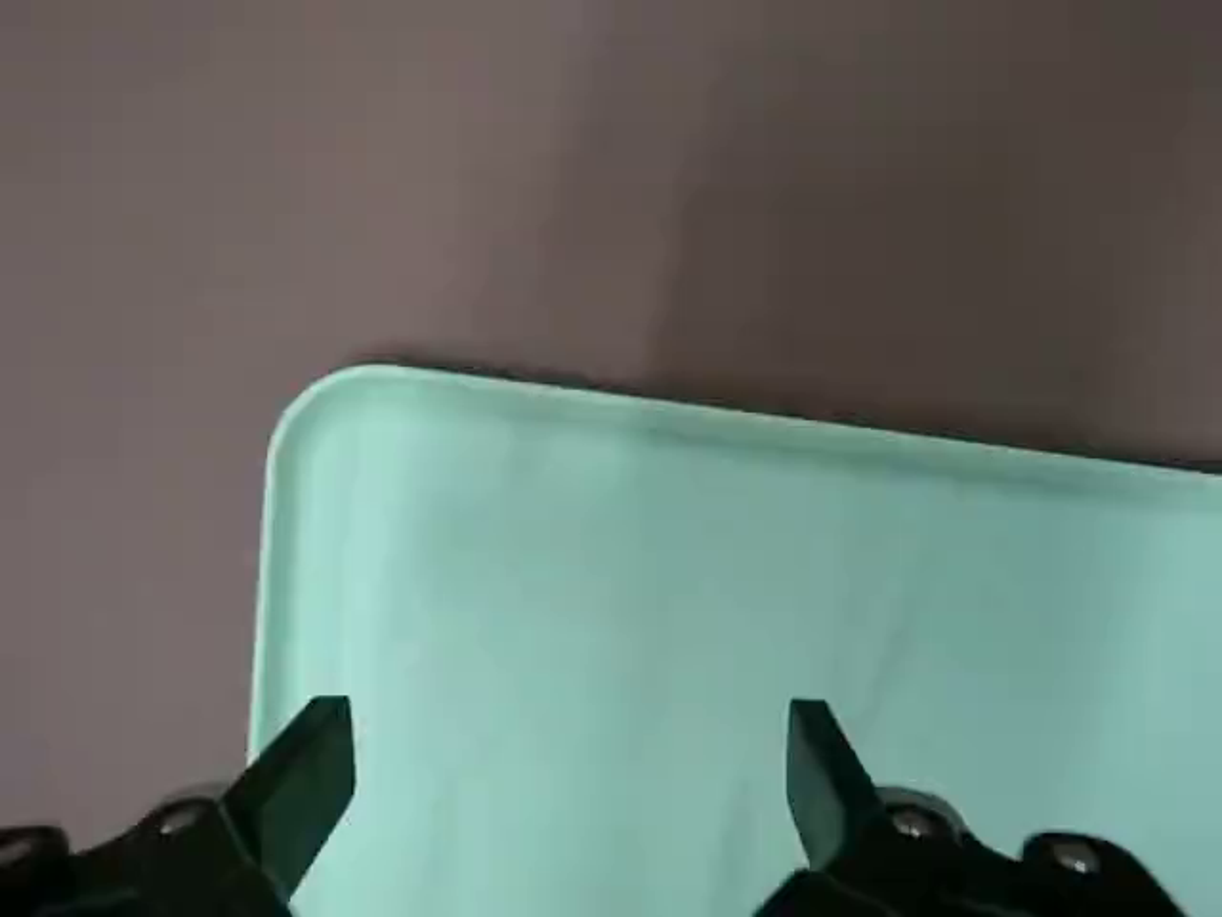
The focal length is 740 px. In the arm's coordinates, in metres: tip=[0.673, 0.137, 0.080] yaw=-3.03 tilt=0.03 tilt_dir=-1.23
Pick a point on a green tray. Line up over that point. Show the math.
Green tray: pixel (762, 614)
Where the gripper would land: (594, 606)
Gap right in the image ≈ 0.053 m
Gap up in the image ≈ -0.003 m
Image right, in the arm's axes = (cos(yaw), sin(yaw)) = (cos(-3.03), sin(-3.03)) = (-0.994, -0.111)
Image up, in the arm's axes = (-sin(yaw), cos(yaw)) = (0.111, -0.994)
Move = gap right * image right + gap up * image up = 0.053 * (-0.994, -0.111) + (-0.003) * (0.111, -0.994) = (-0.053, -0.003) m
Target = tip + move = (0.673, 0.137) + (-0.053, -0.003) = (0.620, 0.134) m
Length of the move = sqrt((-0.053)^2 + (-0.003)^2) = 0.053 m
Lined up to begin with (within 0.02 m)? 0.053 >= 0.02, so no
